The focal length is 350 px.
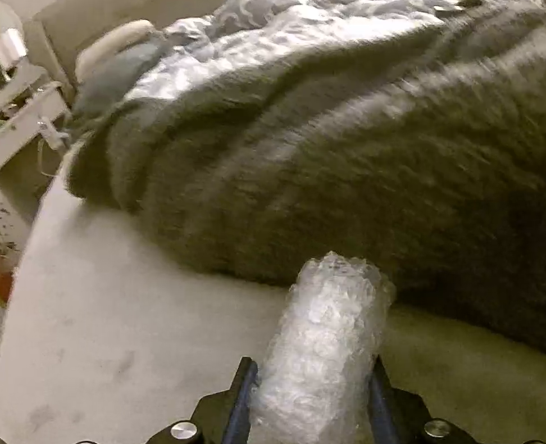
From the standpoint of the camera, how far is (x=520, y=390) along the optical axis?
9.6cm

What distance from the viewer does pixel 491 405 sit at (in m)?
0.099

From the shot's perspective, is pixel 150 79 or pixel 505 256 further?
pixel 150 79

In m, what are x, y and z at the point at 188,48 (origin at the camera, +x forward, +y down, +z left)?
(1.014, -0.577, 0.286)

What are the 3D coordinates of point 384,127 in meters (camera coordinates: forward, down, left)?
(0.113, -0.034, -0.038)

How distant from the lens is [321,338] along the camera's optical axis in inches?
4.02

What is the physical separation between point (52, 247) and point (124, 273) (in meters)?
0.214

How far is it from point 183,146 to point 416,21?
2.176 feet

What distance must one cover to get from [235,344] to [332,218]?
0.086 m

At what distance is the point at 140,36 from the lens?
1.069 m

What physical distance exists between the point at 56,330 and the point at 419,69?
0.361 meters

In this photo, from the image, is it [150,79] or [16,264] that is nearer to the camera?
[150,79]

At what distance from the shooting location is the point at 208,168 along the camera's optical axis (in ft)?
0.720

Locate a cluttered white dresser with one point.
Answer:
[3, 131]

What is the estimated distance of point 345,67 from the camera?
233mm

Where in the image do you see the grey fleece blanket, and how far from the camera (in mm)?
[422, 148], 101 mm

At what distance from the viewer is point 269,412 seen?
0.093 meters

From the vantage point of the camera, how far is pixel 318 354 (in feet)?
0.325

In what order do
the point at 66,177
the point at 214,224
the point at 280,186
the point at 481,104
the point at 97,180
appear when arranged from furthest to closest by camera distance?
the point at 66,177 → the point at 97,180 → the point at 214,224 → the point at 280,186 → the point at 481,104
